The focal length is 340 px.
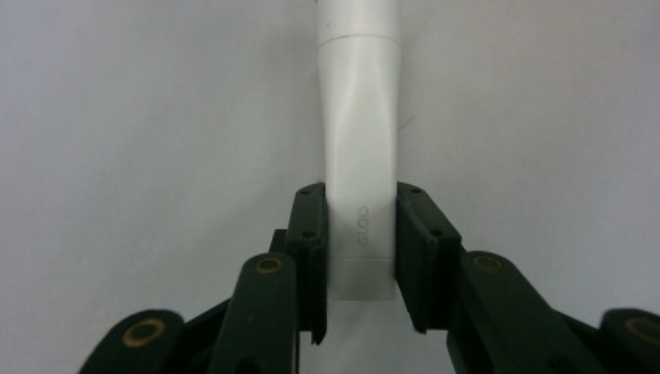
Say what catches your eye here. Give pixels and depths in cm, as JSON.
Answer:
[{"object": "white tube", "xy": [358, 156], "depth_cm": 7.5}]

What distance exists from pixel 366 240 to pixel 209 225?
6.3 centimetres

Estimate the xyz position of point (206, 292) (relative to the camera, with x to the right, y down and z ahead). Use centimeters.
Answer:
(-4.1, 3.6, 11.4)

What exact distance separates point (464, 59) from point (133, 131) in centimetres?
12.2

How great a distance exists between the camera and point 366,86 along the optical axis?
0.242ft

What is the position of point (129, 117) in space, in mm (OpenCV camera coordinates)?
(-70, -24, 119)

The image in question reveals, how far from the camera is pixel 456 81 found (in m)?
0.123

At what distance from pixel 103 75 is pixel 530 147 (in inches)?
6.13

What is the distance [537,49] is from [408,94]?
52 mm

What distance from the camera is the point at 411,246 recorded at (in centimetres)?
7.4

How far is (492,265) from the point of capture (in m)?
0.067

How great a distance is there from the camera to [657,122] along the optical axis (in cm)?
12.4

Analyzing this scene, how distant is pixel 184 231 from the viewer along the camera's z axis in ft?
0.379

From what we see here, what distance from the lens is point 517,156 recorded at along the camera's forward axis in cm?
12.1

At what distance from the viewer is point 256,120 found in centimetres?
12.0
